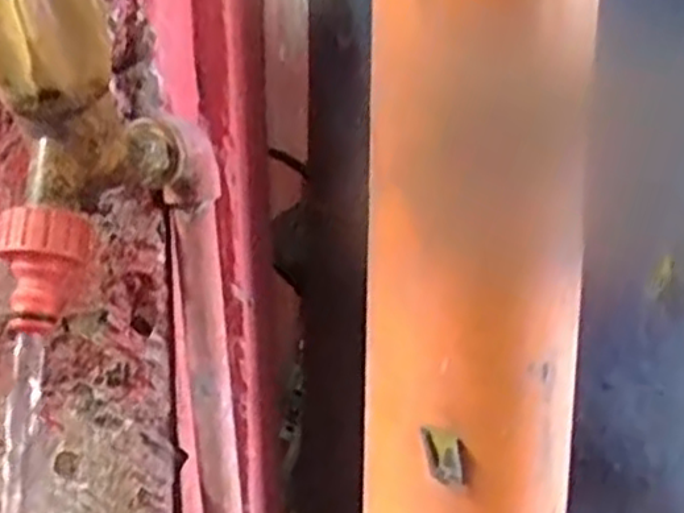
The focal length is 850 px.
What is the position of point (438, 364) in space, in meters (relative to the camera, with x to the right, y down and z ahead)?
(0.034, 0.038, 0.303)

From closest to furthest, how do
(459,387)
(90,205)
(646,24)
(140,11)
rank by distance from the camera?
(459,387)
(90,205)
(140,11)
(646,24)

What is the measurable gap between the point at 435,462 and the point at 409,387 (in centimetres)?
2.8

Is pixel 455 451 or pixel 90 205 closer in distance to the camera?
pixel 455 451

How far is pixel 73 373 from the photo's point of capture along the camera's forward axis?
412 millimetres

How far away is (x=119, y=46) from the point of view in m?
0.387

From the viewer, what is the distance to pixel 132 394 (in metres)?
0.416

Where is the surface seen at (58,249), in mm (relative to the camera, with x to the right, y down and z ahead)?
(-99, -2, 297)

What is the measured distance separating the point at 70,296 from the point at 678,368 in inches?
15.64

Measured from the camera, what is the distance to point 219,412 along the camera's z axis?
432mm

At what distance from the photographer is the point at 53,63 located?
29.1 centimetres

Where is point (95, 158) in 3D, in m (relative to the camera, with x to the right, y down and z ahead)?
(-0.091, -0.036, 0.316)

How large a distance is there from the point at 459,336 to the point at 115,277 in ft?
0.588

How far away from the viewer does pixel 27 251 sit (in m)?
0.297

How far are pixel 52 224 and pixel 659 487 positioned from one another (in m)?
0.446

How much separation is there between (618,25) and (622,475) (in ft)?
0.964

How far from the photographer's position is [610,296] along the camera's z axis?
0.538 metres

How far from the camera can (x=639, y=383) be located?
0.560 meters

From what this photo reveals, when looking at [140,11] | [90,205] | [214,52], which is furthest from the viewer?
[214,52]

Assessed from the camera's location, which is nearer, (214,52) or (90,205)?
(90,205)

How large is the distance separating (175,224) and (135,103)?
6.0cm

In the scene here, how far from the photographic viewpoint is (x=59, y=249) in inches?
11.69

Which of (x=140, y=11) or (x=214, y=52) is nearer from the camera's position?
(x=140, y=11)
